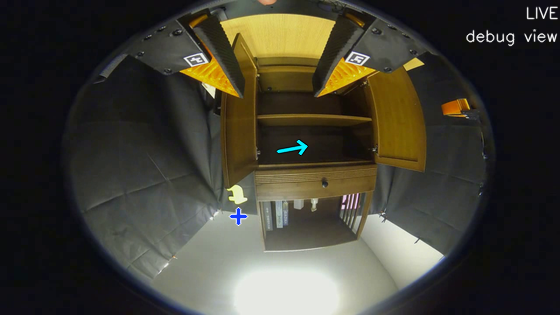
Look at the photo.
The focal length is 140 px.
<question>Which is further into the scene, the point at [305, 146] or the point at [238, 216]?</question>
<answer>the point at [238, 216]</answer>
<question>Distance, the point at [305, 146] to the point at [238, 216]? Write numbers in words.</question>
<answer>one hundred thirty-two centimetres</answer>
